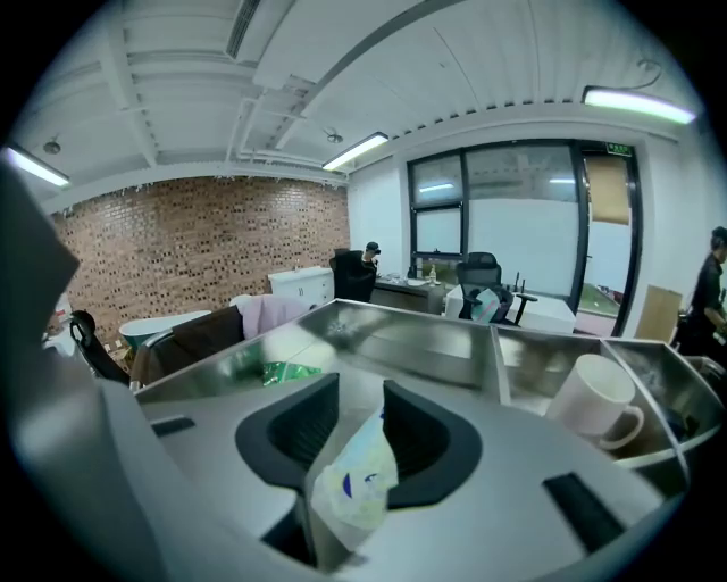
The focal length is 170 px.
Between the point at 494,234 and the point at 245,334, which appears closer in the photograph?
the point at 245,334

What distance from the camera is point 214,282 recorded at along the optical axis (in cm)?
221.1

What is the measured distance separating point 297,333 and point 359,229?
132.76 inches

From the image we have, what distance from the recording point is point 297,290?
281.5cm

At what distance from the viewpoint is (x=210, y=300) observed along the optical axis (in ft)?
7.261

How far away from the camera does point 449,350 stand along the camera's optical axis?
28.7cm

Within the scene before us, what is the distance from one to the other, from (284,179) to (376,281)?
8.143 feet

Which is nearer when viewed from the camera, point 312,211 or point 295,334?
point 295,334

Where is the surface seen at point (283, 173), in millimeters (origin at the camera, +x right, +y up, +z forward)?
(-1350, 1989, 2436)

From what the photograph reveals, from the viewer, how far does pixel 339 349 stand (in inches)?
15.46

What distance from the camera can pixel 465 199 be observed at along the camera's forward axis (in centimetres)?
216.8

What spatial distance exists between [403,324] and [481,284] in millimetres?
1657

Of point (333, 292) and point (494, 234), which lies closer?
point (494, 234)

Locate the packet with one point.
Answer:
[358, 483]

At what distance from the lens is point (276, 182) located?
2.511 metres

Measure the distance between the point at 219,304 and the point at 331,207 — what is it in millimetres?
2720

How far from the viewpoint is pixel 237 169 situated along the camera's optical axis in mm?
1965

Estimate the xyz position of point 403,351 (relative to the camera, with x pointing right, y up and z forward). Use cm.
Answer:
(8.4, -12.6, 33.9)
